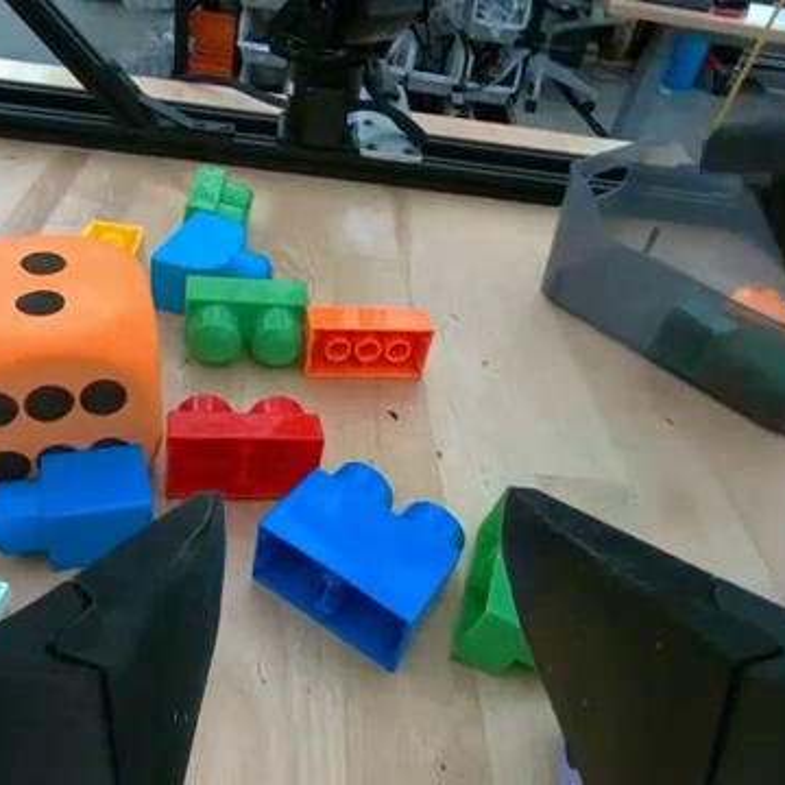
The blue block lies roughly 14.3 cm from the fingertips.
